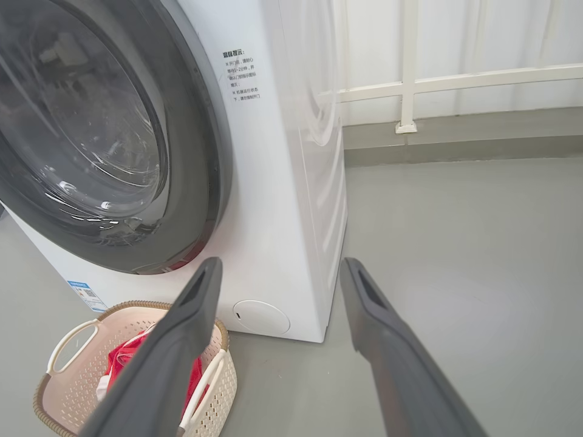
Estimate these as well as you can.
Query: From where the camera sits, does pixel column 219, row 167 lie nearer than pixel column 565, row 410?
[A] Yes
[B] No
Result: [A]
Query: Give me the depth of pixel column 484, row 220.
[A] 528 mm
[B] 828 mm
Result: [B]
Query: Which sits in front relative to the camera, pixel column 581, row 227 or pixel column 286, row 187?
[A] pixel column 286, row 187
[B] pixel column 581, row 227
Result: [A]
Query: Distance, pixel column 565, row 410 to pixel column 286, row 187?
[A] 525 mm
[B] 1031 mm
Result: [A]
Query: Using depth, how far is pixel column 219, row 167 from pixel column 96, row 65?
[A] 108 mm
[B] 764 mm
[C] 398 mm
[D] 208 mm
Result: [D]
